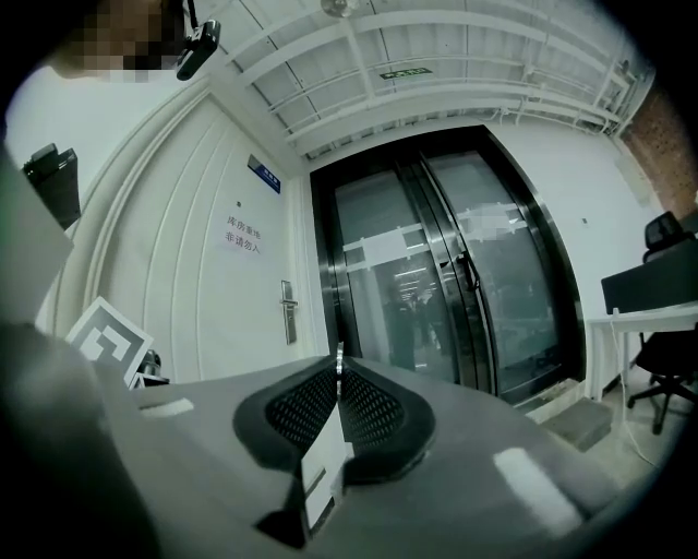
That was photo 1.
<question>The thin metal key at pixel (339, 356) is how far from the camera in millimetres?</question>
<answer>100</answer>
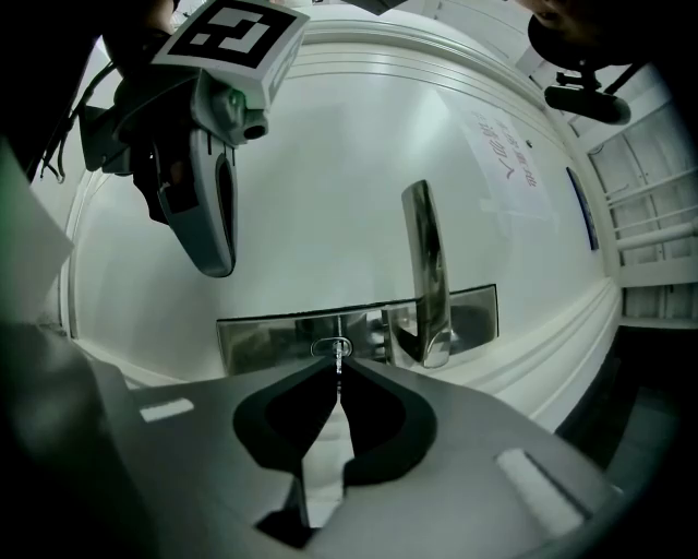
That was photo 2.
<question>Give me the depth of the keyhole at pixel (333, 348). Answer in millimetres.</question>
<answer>142</answer>
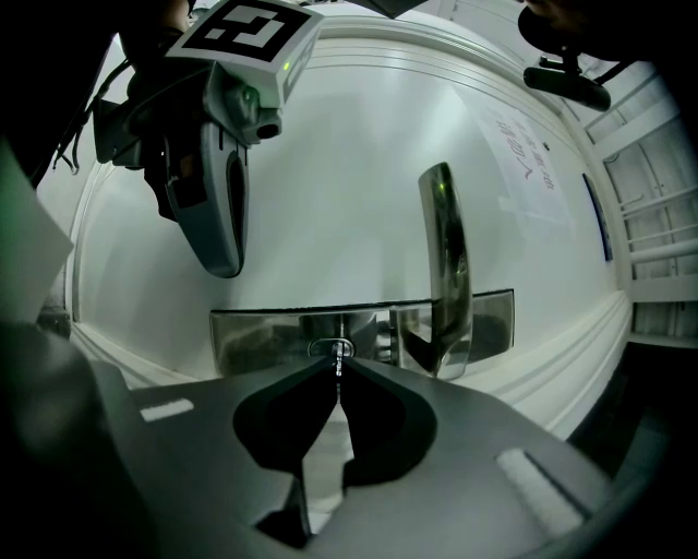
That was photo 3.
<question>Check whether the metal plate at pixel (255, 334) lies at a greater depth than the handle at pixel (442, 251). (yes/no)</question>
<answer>yes</answer>
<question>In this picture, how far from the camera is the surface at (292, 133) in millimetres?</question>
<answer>164</answer>
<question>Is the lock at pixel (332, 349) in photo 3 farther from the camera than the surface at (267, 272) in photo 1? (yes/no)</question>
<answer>no</answer>
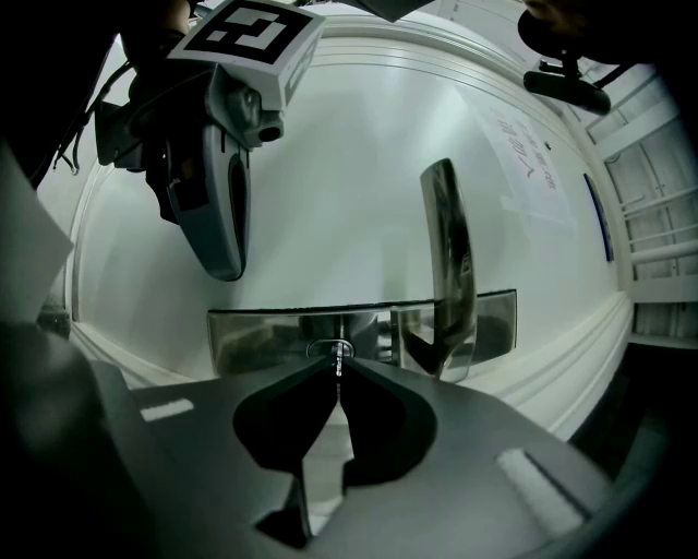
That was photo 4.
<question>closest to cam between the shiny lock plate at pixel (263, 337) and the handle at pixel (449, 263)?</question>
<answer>handle</answer>
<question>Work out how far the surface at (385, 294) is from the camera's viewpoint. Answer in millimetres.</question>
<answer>142</answer>
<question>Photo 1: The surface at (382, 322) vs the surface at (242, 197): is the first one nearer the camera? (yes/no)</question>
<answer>no</answer>
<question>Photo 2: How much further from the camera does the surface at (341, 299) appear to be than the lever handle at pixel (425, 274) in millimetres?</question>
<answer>60</answer>
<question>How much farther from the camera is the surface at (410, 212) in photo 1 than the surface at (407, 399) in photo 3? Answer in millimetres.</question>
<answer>1152</answer>
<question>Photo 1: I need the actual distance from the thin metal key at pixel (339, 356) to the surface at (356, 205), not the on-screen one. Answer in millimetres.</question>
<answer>1459</answer>
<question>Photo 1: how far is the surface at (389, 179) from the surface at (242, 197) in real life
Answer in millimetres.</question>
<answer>1221</answer>
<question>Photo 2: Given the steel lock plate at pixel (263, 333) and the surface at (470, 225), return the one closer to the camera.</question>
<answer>steel lock plate at pixel (263, 333)</answer>
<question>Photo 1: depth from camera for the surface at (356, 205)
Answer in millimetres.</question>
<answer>1391</answer>
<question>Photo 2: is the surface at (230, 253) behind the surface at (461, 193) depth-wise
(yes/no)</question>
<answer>no</answer>
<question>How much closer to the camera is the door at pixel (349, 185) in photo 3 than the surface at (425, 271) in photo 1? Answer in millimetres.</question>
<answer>930</answer>
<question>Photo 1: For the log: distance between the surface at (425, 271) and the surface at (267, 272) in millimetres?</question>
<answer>991</answer>
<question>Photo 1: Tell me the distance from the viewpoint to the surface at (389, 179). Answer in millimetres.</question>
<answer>1343</answer>
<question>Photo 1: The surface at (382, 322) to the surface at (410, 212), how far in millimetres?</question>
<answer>876</answer>
